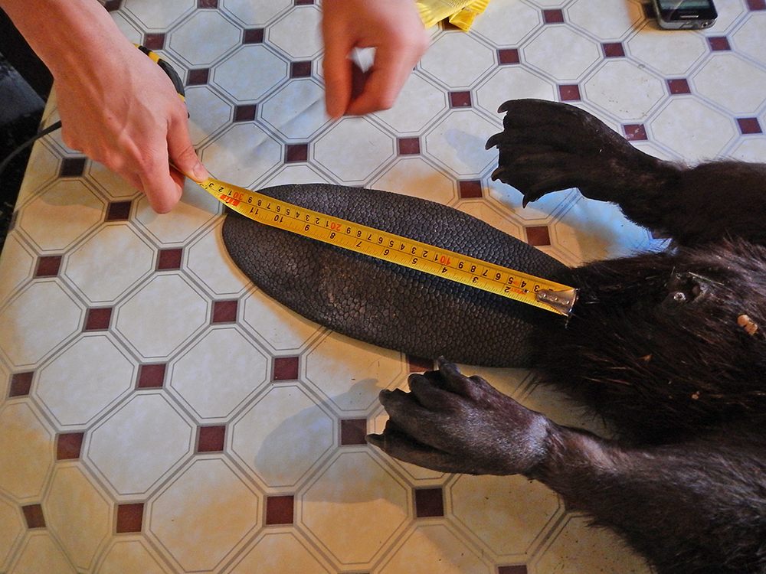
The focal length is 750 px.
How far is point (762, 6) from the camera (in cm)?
80.9
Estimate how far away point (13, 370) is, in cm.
64.8
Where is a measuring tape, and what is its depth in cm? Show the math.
Position in the image: (384, 241)
Edge pixels: (139, 48), (568, 314)
Size in the image = sqrt((568 - 139)^2 + (314 - 48)^2) = 505 px
Actual size: about 43.0 cm
Distance from the camera = focal length * actual size / size in the image = 750 * 43.0 / 505 = 63.9 cm
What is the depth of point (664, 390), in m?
0.551
